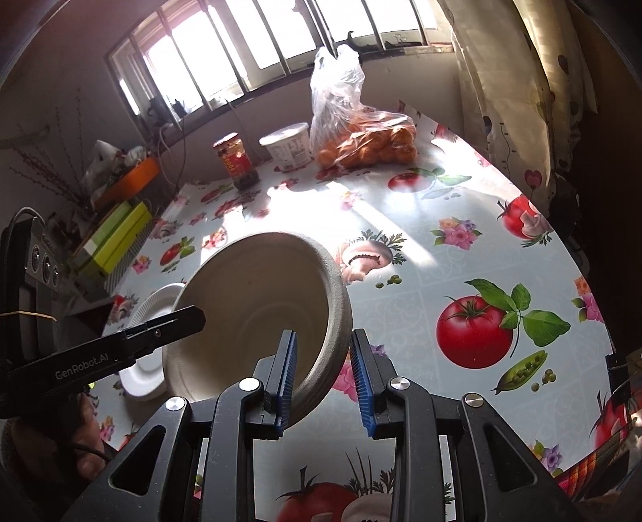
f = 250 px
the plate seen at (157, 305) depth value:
314 millimeters.
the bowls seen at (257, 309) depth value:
185 millimeters.
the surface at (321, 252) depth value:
136 millimeters.
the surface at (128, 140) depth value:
624 millimeters.
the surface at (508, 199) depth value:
237 millimeters.
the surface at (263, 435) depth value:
64 millimeters.
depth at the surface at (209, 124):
635 millimeters.
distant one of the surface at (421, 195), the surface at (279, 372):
The surface at (421, 195).
